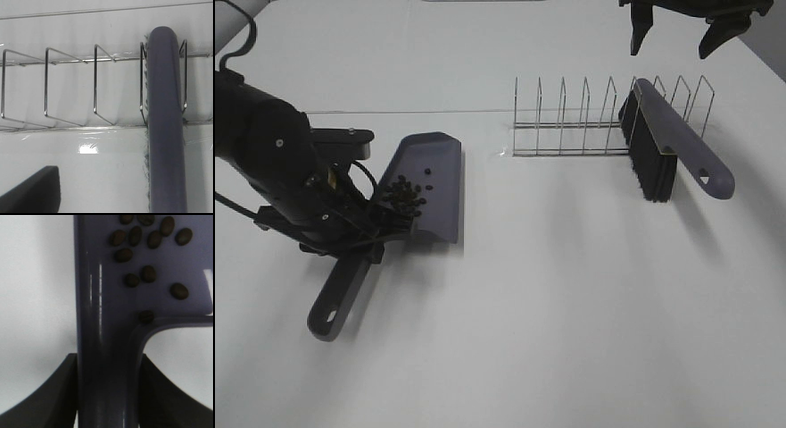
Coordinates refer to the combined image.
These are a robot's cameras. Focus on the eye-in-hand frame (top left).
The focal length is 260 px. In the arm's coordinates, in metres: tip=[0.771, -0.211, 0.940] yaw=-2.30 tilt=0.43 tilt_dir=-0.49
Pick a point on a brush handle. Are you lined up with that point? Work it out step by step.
Brush handle: at (168, 158)
Spot straight below the gripper: (155, 159)
Offset right in the picture ≈ 0.010 m
Offset up in the picture ≈ 0.001 m
Picture right, in the arm's axes = (cos(yaw), sin(yaw)) = (cos(-2.30), sin(-2.30)) = (-0.666, -0.746)
Picture up, in the arm's axes = (-sin(yaw), cos(yaw)) = (0.746, -0.666)
Move = offset right * picture right + offset up * picture up = 0.010 * (-0.666, -0.746) + 0.001 * (0.746, -0.666) = (-0.006, -0.008) m
Goal = tip + move = (0.771, -0.211) + (-0.006, -0.008) = (0.765, -0.219) m
Distance to move = sqrt((-0.006)^2 + (-0.008)^2) = 0.010 m
Lined up (within 0.02 m)? 0.010 < 0.02, so yes
